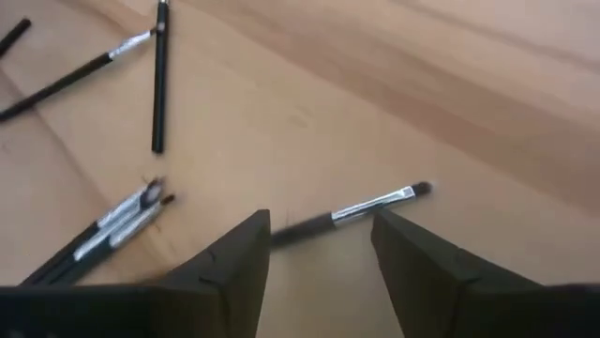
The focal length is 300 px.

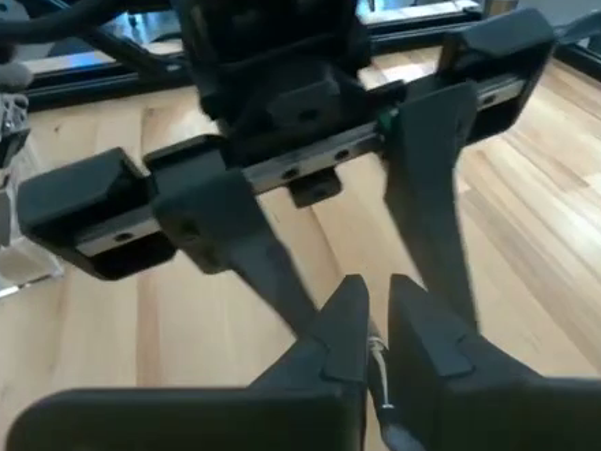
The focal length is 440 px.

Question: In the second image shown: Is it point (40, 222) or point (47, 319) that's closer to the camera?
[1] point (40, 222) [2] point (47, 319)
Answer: 1

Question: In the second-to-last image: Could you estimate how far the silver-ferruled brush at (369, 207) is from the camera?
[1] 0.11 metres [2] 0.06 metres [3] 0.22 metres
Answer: 1

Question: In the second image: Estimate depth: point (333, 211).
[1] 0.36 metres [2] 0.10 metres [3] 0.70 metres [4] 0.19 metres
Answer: 1

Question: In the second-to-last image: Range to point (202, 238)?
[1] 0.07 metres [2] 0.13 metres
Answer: 2

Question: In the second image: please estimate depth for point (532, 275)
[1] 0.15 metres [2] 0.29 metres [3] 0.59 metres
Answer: 2

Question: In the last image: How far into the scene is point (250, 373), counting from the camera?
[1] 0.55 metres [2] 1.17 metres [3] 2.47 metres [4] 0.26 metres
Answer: 4

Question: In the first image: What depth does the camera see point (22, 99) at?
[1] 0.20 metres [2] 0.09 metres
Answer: 1

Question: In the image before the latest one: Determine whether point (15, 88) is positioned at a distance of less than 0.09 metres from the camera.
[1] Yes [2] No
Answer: 2

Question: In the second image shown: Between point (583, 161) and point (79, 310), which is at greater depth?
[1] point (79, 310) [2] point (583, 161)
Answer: 2

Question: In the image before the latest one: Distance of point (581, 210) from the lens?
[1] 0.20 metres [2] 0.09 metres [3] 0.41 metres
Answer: 2

